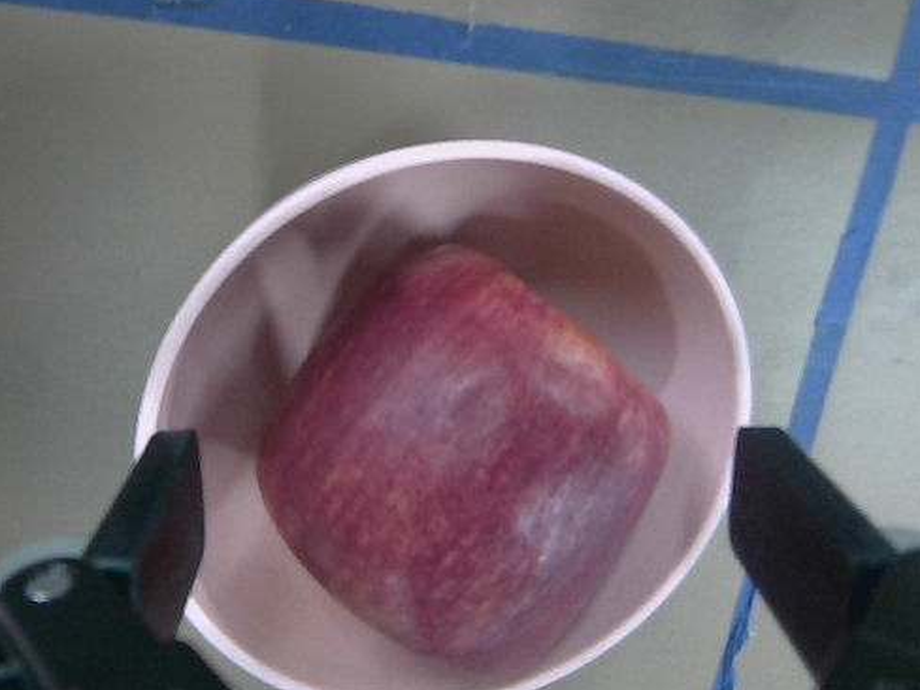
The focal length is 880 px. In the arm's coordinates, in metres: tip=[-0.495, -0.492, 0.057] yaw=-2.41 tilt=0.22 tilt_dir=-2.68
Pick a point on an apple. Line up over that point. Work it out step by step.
Apple: pixel (462, 457)
Where the gripper would land: (460, 450)
Error right in the picture ≈ 0.001 m
Error up in the picture ≈ -0.001 m
Picture right, in the arm's axes = (cos(yaw), sin(yaw)) = (cos(-2.41), sin(-2.41)) = (-0.744, -0.668)
Picture up, in the arm's axes = (-sin(yaw), cos(yaw)) = (0.668, -0.744)
Move = error right × picture right + error up × picture up = 0.001 × (-0.744, -0.668) + (-0.001) × (0.668, -0.744) = (-0.001, 0.000) m
New position = tip + move = (-0.495, -0.492) + (-0.001, 0.000) = (-0.496, -0.492) m
Distance to move = √((-0.001)² + 0.000²) = 0.001 m
Lined up already (within 0.02 m)? 0.001 < 0.02, so yes
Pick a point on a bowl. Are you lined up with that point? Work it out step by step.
Bowl: pixel (570, 225)
Where the gripper would land: (460, 450)
Error right in the picture ≈ 0.033 m
Error up in the picture ≈ 0.032 m
Picture right, in the arm's axes = (cos(yaw), sin(yaw)) = (cos(-2.41), sin(-2.41)) = (-0.744, -0.668)
Picture up, in the arm's axes = (-sin(yaw), cos(yaw)) = (0.668, -0.744)
Move = error right × picture right + error up × picture up = 0.033 × (-0.744, -0.668) + 0.032 × (0.668, -0.744) = (-0.003, -0.046) m
New position = tip + move = (-0.495, -0.492) + (-0.003, -0.046) = (-0.498, -0.538) m
Distance to move = √((-0.003)² + (-0.046)²) = 0.046 m
Lined up (within 0.02 m)? 0.046 ≥ 0.02, so no
